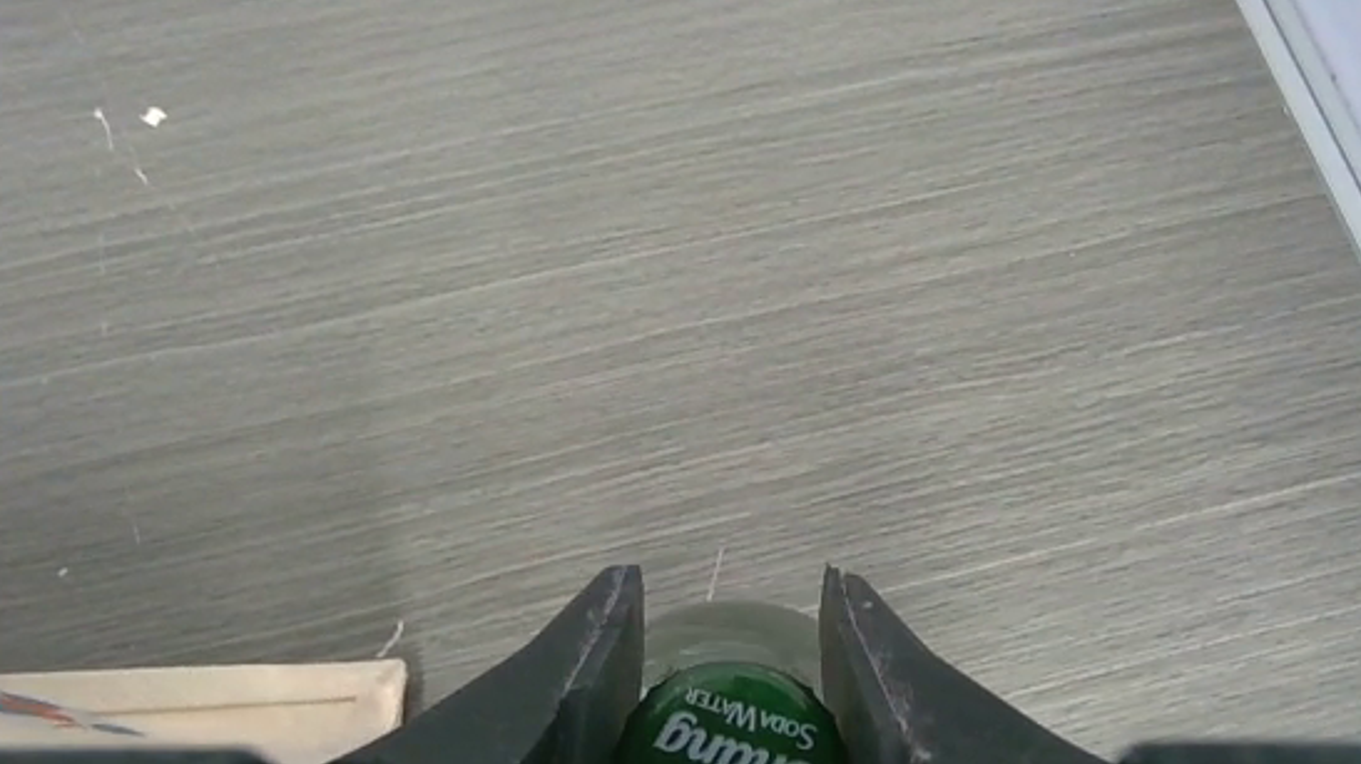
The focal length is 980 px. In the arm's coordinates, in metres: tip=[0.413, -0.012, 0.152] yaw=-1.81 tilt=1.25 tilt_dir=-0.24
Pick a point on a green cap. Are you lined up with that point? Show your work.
Green cap: at (727, 757)
Where the gripper would land if it went straight down: (734, 717)
Error right in the picture ≈ 0.000 m
Error up in the picture ≈ -0.028 m
Picture right, in the arm's axes = (cos(yaw), sin(yaw)) = (cos(-1.81), sin(-1.81)) = (-0.237, -0.972)
Picture up, in the arm's axes = (-sin(yaw), cos(yaw)) = (0.972, -0.237)
Move = error right · picture right + error up · picture up = 0.000 · (-0.237, -0.972) + (-0.028) · (0.972, -0.237) = (-0.027, 0.007) m
New position = tip + move = (0.413, -0.012) + (-0.027, 0.007) = (0.386, -0.005) m
Length of the move = √((-0.027)² + 0.007²) = 0.028 m
Lined up (within 0.02 m)? 0.028 ≥ 0.02, so no
